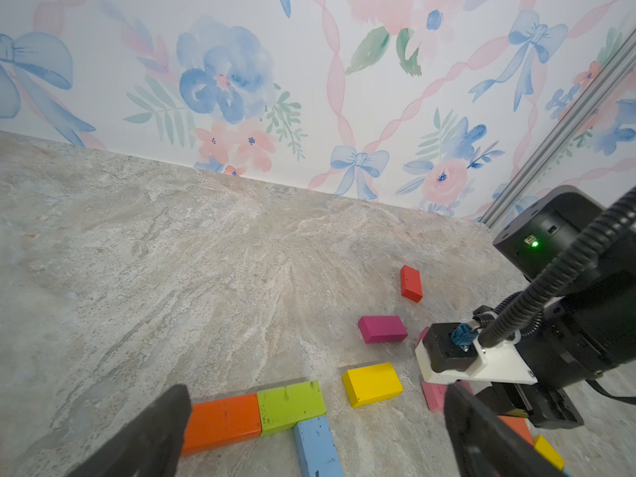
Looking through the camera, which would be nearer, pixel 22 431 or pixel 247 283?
pixel 22 431

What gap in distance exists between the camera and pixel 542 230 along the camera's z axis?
19.7 centimetres

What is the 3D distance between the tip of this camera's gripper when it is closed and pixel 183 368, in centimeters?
19.2

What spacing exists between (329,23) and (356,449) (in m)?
0.53

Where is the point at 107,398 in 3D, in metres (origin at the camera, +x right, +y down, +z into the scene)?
(-0.161, 0.115, 0.202)

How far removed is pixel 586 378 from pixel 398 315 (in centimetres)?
19.1

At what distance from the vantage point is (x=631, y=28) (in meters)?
0.55

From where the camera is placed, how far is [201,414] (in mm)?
202

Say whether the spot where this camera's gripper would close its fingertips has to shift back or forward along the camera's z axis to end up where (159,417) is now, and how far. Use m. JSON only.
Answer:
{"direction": "back", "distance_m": 0.018}

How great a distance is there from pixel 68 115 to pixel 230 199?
0.26 m

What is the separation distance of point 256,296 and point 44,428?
0.18 metres

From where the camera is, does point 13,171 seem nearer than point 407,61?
Yes

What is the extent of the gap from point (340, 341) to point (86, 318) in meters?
0.25

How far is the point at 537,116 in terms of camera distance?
630 mm

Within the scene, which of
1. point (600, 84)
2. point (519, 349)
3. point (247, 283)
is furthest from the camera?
point (600, 84)

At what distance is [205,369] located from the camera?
9.45 inches

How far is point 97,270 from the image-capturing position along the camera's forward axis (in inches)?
10.73

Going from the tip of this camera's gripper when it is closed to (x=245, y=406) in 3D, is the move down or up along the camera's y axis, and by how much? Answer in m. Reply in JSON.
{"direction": "down", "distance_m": 0.076}

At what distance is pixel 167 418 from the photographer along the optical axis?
7.9cm

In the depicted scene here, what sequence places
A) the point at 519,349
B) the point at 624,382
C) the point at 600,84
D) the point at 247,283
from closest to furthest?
the point at 519,349 < the point at 247,283 < the point at 624,382 < the point at 600,84

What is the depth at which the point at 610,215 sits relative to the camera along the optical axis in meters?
0.12

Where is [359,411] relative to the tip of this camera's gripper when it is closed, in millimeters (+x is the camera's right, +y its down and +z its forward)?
(40, 106, 164)

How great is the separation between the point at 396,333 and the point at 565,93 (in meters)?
0.69

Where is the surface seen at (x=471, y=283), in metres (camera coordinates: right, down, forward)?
(0.288, 0.080, 0.501)

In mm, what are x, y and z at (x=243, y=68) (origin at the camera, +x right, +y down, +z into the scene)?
(-119, -254, 431)

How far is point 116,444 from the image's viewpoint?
65 mm
